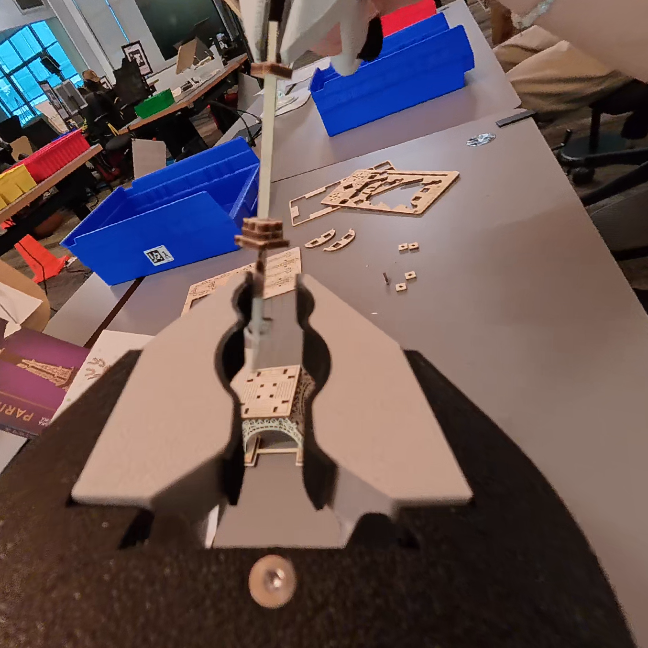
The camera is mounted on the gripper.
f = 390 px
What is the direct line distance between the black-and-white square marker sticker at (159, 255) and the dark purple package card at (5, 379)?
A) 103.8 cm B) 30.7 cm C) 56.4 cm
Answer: B
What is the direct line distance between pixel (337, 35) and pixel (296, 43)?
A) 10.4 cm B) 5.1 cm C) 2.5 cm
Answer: A
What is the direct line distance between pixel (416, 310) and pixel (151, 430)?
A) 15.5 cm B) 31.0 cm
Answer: B
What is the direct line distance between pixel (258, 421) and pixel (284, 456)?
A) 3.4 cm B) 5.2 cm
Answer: A
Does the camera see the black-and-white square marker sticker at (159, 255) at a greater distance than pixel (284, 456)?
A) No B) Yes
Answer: B
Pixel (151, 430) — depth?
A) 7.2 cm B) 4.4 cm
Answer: A
